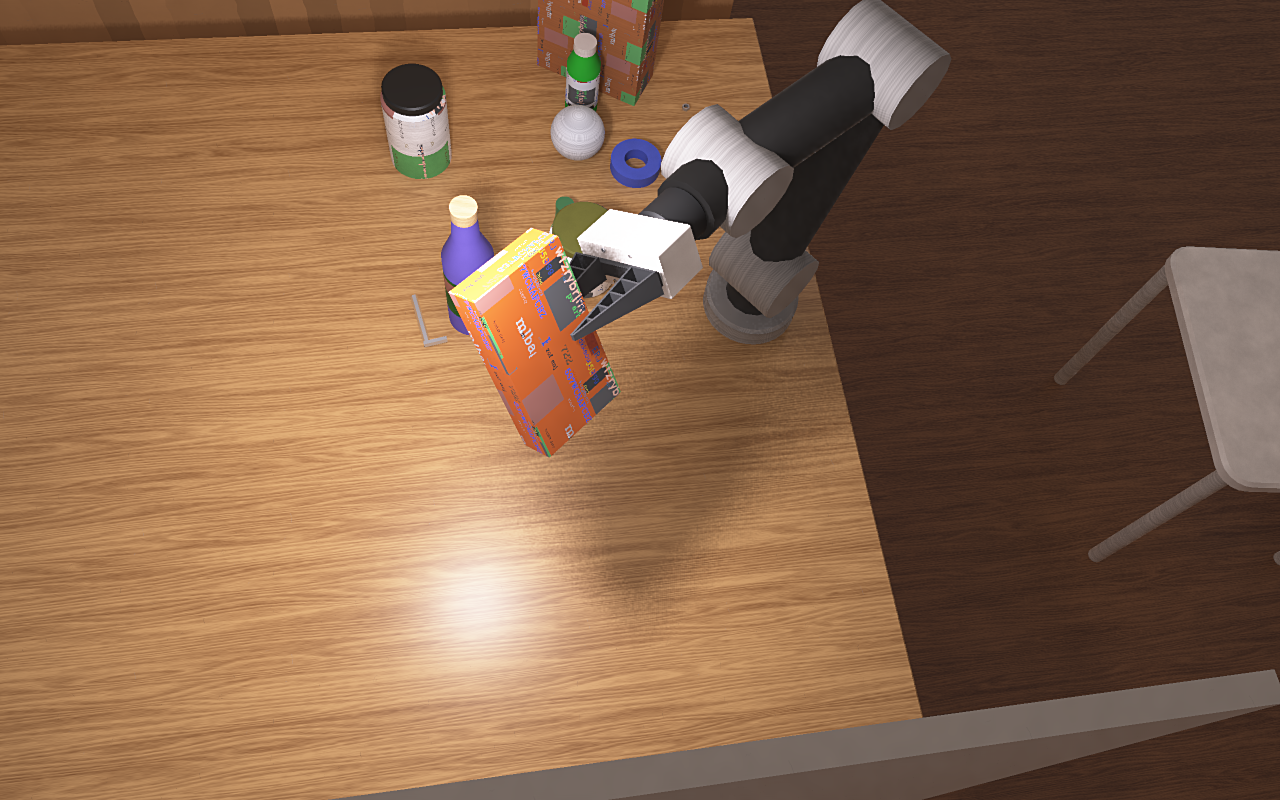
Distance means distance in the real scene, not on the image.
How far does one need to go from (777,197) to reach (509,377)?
1.187 ft

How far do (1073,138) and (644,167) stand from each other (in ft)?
4.92

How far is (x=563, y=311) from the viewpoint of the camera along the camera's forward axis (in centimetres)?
92.8

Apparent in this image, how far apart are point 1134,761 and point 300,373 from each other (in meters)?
1.58

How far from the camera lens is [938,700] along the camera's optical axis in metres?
1.92

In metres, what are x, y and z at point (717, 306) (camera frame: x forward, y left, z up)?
(1.347, -0.098, 0.118)

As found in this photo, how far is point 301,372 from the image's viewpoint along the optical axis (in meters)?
1.29

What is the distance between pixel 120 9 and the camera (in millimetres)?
1591

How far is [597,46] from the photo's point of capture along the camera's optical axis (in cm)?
144.5

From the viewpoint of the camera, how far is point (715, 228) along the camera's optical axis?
1.04m

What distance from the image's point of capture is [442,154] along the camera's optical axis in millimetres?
1400

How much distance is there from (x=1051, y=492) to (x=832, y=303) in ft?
1.90

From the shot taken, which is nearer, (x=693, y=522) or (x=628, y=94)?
(x=693, y=522)

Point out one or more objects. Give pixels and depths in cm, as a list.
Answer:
- bottle (583, 72): 141.6 cm

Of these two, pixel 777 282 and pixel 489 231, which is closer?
pixel 777 282

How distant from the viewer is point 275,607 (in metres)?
1.17

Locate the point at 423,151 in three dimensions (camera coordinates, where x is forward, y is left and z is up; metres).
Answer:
(1.371, 0.277, 0.318)

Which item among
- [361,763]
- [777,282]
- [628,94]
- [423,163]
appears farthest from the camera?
[628,94]
